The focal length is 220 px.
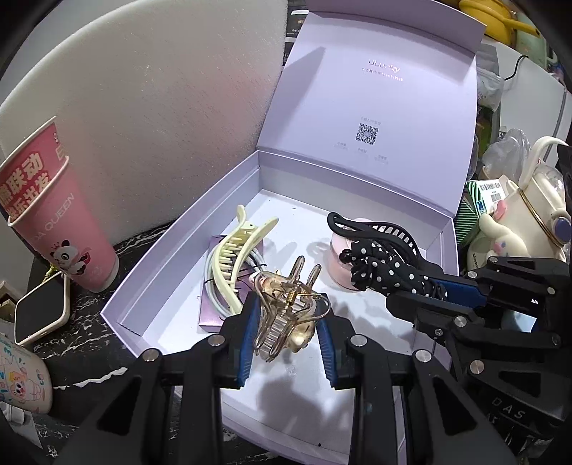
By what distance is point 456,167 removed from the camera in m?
0.156

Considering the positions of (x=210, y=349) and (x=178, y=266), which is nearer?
(x=210, y=349)

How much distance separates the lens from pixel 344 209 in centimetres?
23.2

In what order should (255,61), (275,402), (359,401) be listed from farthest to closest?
(255,61), (275,402), (359,401)

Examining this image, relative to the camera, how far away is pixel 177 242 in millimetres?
168

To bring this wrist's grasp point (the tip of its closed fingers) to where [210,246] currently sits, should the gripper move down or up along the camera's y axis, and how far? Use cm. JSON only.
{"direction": "up", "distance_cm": 3.0}

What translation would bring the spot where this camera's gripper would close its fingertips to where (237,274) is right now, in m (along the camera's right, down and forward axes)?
(-0.032, -0.013, 0.015)

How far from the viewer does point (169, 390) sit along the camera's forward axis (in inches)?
2.36

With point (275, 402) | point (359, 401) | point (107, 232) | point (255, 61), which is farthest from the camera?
point (107, 232)

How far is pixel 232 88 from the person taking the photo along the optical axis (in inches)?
6.82

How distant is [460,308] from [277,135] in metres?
0.223

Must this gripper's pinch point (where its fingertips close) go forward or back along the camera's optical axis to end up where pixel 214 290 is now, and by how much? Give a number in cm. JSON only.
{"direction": "forward", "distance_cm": 2.7}

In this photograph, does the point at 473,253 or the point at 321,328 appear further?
the point at 473,253

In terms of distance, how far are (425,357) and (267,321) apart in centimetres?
7.7

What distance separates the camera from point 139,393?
0.044 meters

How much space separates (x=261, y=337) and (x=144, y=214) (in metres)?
0.200

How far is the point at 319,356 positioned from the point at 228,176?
17.9 centimetres

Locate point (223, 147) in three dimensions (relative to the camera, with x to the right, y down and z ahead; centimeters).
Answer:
(-6.6, -10.2, 21.2)

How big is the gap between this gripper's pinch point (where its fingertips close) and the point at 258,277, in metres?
0.021

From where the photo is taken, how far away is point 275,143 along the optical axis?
8.65 inches

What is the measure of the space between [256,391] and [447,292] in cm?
14.6

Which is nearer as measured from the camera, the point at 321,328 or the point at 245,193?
the point at 321,328

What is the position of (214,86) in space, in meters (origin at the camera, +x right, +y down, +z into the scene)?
(-0.067, -0.148, 0.161)

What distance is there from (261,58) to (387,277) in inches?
9.04

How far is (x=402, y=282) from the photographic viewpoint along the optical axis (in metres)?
0.109

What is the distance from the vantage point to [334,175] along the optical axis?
207 mm

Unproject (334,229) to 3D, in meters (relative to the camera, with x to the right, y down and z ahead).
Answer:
(0.041, -0.010, 0.180)
